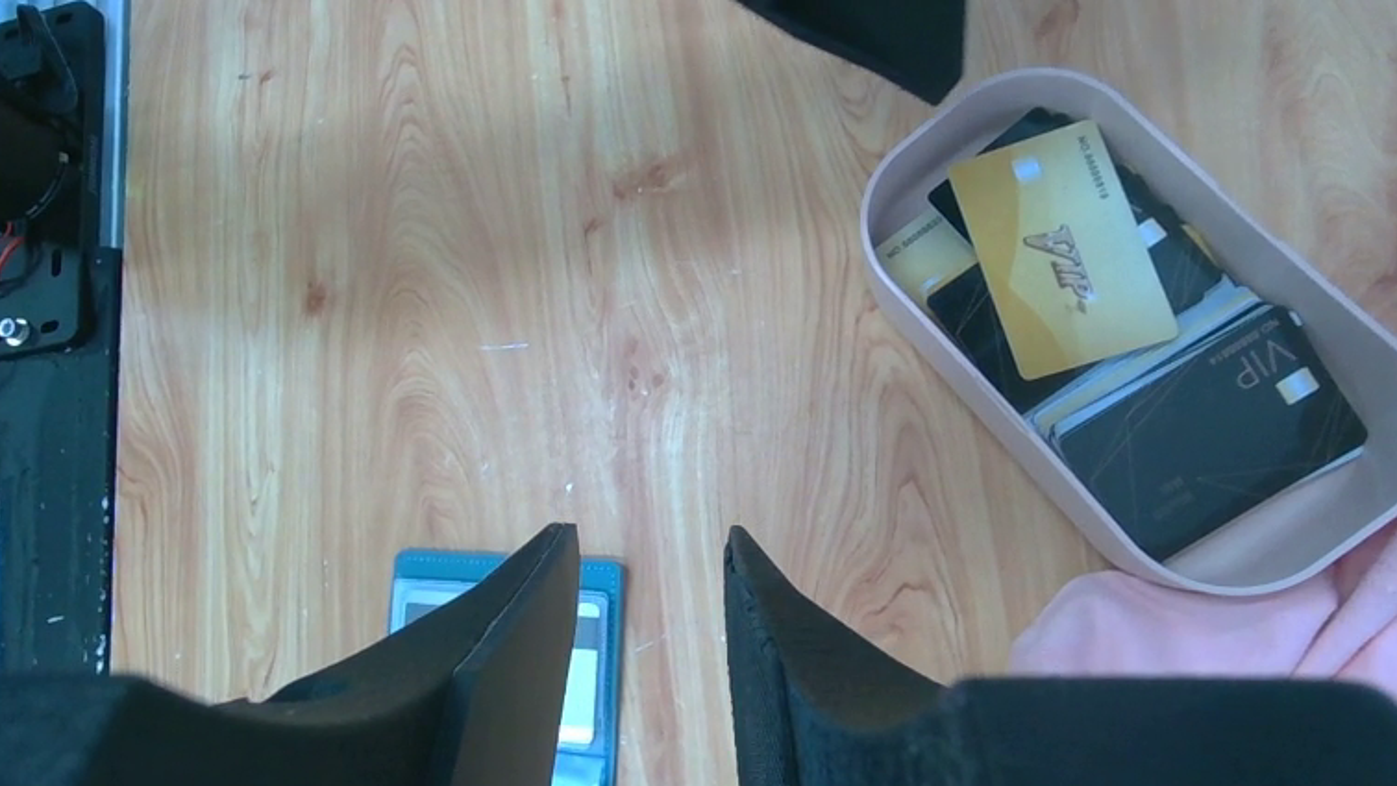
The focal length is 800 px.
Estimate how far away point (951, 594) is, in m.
0.30
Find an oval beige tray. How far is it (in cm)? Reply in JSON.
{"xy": [1312, 522], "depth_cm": 25.9}
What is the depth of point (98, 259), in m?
0.41
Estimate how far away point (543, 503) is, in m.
0.34
